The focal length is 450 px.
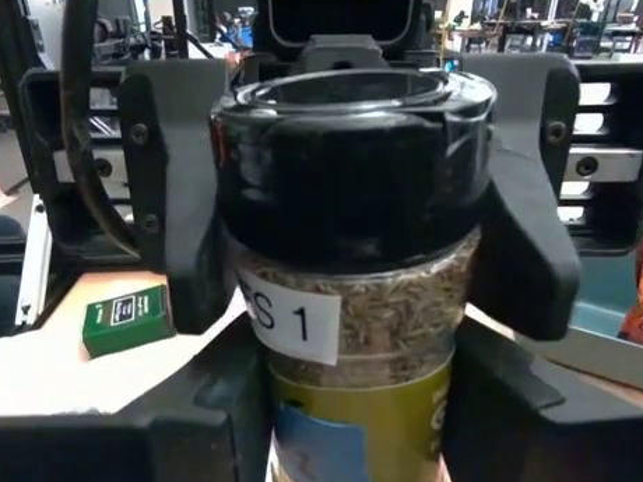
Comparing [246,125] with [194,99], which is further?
[194,99]

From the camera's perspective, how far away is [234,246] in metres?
0.07

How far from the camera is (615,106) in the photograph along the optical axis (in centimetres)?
13.5

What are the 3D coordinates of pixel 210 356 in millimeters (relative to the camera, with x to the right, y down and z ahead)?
(-18, 19, 74)

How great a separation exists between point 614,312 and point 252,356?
0.52m

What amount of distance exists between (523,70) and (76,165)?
0.11 m

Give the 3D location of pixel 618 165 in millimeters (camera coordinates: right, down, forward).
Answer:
(83, -21, 132)

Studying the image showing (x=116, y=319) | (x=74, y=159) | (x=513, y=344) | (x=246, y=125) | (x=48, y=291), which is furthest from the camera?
(x=48, y=291)

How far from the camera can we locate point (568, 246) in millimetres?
66

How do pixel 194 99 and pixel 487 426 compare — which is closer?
pixel 487 426

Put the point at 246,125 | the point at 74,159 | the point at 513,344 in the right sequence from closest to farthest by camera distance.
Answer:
the point at 246,125 → the point at 513,344 → the point at 74,159

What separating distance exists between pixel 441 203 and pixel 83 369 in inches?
16.53

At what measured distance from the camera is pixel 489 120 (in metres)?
0.07

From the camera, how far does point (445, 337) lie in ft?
0.25

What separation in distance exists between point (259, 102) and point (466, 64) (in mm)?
67

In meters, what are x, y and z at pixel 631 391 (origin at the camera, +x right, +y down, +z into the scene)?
(0.261, 0.127, 0.394)

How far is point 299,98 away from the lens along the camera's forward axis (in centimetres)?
7.1

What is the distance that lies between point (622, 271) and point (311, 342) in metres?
0.51

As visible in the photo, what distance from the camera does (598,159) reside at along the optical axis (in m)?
0.13

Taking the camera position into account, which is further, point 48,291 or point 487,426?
point 48,291

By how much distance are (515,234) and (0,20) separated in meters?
0.56

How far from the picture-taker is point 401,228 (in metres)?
0.06

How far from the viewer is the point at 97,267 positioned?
22.92 inches
